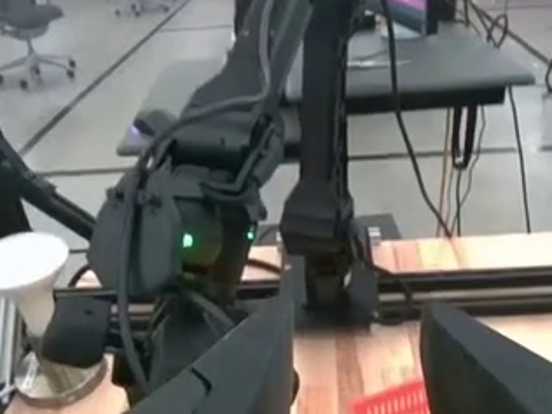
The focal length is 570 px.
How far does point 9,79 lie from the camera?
4.925m

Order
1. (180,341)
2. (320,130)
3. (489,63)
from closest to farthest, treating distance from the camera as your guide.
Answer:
(180,341) → (320,130) → (489,63)

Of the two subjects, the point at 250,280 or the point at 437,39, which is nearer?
the point at 250,280

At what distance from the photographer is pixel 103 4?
228.92 inches

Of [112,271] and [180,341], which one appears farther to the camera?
[180,341]

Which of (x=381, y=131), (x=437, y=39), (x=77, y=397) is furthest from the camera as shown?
(x=381, y=131)

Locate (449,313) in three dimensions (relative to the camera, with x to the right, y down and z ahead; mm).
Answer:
(29, 18, 94)

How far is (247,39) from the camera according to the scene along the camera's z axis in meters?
0.457

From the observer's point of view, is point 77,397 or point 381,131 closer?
point 77,397

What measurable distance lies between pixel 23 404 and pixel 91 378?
7.8cm

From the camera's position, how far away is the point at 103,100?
14.330 feet

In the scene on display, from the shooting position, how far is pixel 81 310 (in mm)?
418

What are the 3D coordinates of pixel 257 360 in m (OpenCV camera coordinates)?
(-0.002, 0.021, 0.078)

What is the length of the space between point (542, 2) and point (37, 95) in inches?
173.35

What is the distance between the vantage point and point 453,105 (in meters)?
1.056

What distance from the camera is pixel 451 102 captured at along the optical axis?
105.2 cm

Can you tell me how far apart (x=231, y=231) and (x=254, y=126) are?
7.5cm

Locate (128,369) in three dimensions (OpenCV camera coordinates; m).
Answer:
(-0.104, 0.116, 0.405)

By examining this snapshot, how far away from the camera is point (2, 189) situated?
2.053 feet

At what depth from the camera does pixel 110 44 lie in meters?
5.331

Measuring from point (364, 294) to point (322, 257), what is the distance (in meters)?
0.081

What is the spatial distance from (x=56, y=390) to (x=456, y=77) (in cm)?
83.7

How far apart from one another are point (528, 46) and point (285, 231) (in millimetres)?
4545
